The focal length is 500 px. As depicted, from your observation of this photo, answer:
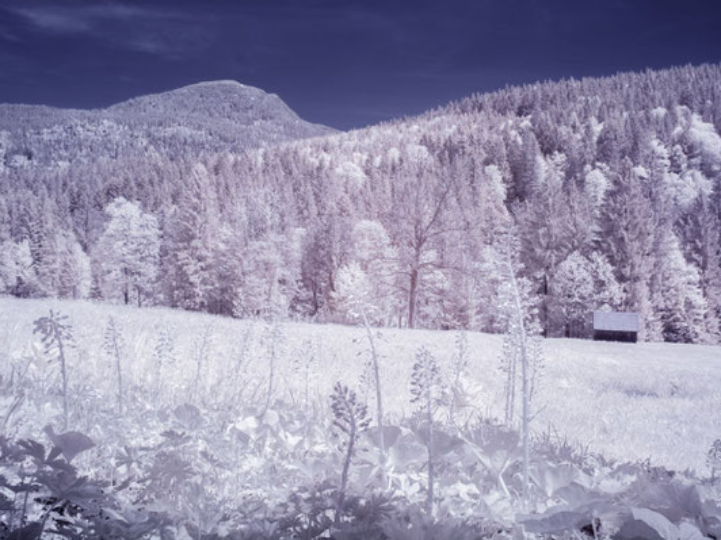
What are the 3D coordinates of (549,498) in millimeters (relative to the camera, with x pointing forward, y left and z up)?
(2161, -822, -996)

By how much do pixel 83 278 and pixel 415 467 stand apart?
73209 mm

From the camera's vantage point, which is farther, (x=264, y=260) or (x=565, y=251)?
(x=264, y=260)

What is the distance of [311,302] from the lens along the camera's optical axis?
58980 mm

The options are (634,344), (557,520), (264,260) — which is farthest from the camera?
(264,260)

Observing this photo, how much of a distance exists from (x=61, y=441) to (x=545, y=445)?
2660 mm

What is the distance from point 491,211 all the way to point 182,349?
69109mm

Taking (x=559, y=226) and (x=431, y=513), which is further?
(x=559, y=226)

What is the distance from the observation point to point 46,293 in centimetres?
5187

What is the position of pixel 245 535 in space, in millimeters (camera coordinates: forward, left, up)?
(1561, 354, -823)

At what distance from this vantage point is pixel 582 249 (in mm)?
42749

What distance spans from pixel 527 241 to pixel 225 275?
2832 cm

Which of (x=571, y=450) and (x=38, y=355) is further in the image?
(x=38, y=355)

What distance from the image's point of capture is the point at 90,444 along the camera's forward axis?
1827mm

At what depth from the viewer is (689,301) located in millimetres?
45651

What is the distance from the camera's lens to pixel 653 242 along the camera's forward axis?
44.0 meters

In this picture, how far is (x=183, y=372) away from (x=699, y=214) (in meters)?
62.8

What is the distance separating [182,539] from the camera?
159 cm

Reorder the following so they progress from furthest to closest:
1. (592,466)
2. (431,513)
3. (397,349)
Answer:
(397,349) > (592,466) > (431,513)

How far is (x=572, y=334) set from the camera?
38.8 m

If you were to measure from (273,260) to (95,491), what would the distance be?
165 feet

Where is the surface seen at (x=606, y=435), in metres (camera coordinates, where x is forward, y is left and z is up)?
(8.19, -4.06, -2.73)

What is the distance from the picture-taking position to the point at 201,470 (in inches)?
101
